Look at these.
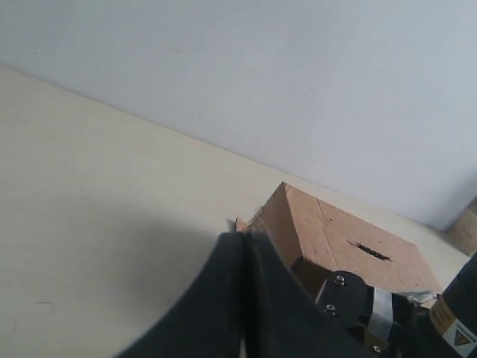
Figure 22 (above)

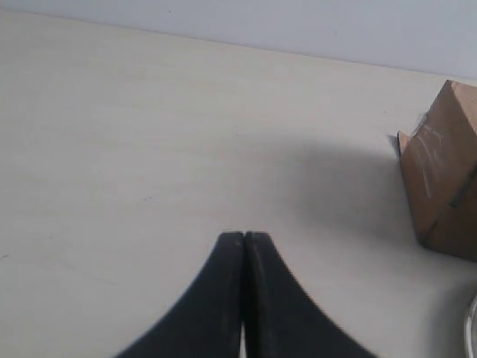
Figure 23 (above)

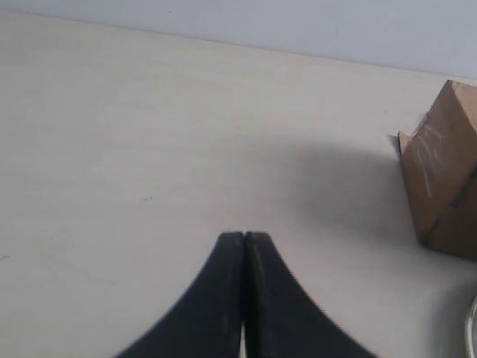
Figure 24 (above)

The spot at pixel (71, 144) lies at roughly 42 cm from the camera.
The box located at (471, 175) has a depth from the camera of 34 cm.
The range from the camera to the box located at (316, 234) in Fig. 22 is 43 cm.
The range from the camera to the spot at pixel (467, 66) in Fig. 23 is 71 cm.
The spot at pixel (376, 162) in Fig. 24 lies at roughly 48 cm from the camera.
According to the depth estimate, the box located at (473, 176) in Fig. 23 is 34 cm from the camera.
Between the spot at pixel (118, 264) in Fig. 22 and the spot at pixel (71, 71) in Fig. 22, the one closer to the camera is the spot at pixel (118, 264) in Fig. 22.
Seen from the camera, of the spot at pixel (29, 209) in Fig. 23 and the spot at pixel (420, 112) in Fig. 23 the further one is the spot at pixel (420, 112) in Fig. 23.
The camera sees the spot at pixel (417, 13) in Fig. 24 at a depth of 65 cm.
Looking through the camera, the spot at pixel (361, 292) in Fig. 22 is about 31 cm away.
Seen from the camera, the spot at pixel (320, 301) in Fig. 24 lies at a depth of 33 cm.
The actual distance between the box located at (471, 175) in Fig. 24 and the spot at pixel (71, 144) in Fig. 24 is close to 35 cm.
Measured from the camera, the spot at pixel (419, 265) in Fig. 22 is 50 cm away.
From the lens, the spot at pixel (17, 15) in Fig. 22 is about 58 cm away.
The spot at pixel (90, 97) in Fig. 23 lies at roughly 48 cm from the camera.
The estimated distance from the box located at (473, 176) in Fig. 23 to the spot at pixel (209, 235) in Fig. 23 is 21 cm.
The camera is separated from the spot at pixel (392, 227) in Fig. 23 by 41 cm.
